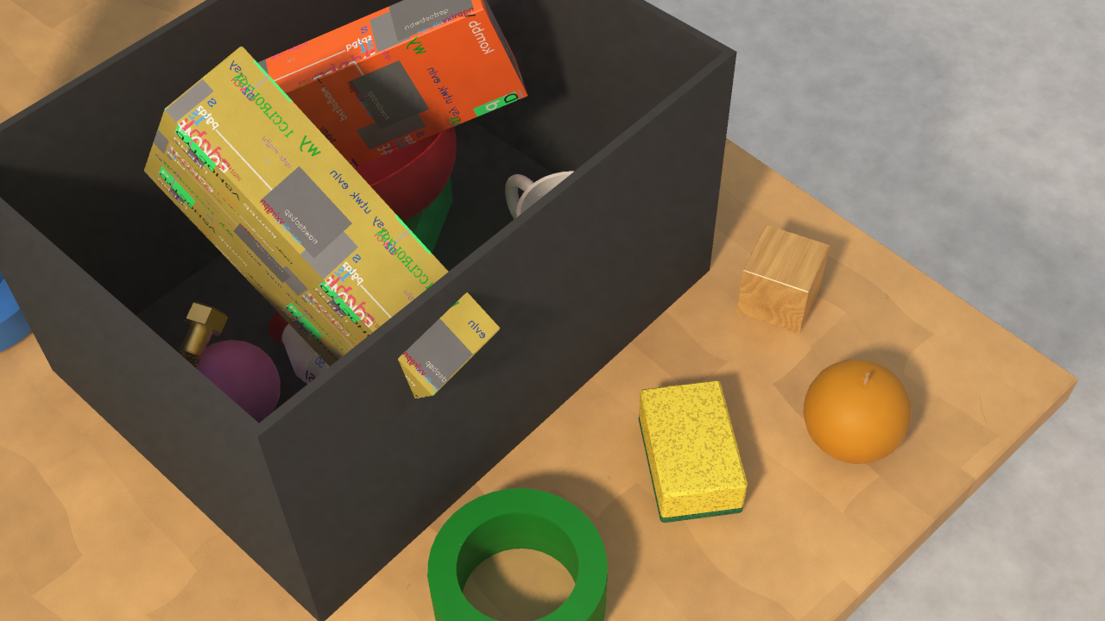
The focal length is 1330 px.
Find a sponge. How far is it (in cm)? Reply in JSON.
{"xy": [691, 451], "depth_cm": 88.8}
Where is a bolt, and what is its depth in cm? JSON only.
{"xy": [201, 330], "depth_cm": 89.8}
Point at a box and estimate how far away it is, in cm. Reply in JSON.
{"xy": [303, 222], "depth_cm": 73.4}
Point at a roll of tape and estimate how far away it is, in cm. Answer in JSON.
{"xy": [513, 530], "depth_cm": 86.5}
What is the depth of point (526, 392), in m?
0.898
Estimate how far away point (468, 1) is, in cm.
85.6
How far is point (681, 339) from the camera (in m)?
0.992
